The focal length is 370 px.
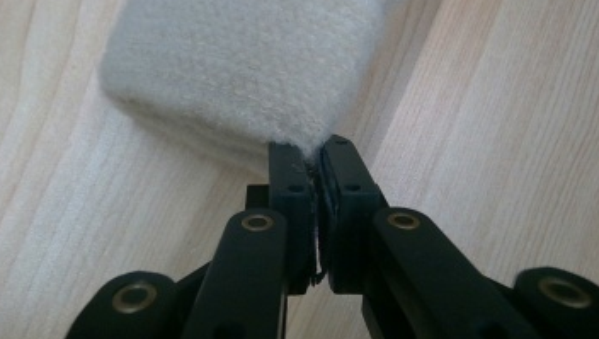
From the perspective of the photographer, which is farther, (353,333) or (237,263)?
(353,333)

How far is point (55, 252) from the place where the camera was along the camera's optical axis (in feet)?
0.404

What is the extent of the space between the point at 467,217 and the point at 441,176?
0.70 inches

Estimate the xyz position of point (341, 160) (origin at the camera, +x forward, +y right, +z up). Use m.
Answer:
(0.096, 0.011, 0.002)

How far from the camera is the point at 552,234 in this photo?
0.465ft

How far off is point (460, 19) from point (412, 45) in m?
0.023

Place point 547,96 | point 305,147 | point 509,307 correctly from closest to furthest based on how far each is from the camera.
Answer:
point 509,307
point 305,147
point 547,96

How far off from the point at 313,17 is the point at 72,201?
103 mm

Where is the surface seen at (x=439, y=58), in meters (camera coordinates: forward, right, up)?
(0.146, 0.054, 0.043)

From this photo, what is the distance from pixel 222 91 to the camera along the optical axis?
11.7cm

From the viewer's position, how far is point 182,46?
0.390 ft

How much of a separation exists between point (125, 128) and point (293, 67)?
0.214ft

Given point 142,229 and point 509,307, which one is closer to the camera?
point 509,307

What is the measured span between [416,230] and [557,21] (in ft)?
0.443

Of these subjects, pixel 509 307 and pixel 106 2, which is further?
pixel 106 2

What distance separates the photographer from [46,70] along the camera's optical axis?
0.431 ft

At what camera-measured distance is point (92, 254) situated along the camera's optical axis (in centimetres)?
12.4

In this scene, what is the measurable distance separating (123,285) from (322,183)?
5.4 centimetres

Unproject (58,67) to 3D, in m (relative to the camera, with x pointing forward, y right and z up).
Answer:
(0.132, -0.089, 0.038)

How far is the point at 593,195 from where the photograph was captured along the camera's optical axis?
0.145 m

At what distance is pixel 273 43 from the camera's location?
0.117 metres

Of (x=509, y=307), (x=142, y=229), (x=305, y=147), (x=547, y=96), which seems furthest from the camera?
(x=547, y=96)

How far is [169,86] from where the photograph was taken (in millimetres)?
119
